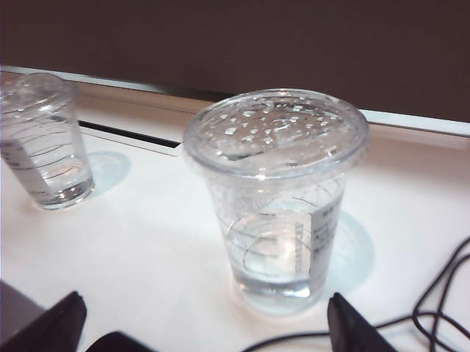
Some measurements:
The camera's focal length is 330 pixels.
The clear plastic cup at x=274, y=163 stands 0.124 m high.
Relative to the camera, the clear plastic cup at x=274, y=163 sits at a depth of 0.153 m.
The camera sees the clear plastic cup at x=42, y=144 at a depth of 0.295 m.
